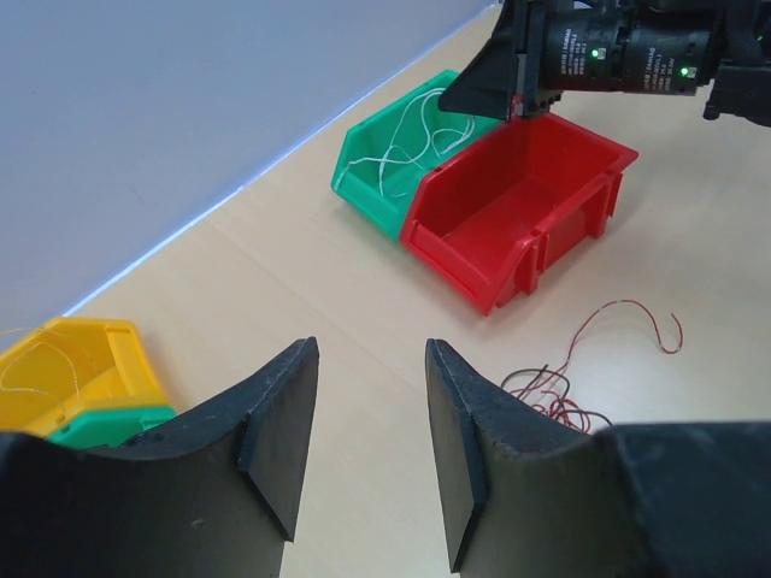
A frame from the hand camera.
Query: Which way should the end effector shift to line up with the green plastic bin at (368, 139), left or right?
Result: left
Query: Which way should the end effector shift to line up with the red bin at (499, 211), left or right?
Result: right
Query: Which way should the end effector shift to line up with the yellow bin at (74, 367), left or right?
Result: left
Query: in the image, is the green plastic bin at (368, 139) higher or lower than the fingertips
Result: higher
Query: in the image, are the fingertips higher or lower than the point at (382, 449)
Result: higher
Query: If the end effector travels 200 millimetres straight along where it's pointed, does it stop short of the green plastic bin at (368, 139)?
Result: yes
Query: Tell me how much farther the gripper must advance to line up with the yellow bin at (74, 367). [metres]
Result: ~0.141 metres
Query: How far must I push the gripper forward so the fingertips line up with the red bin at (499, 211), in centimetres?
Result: ~28.6 centimetres
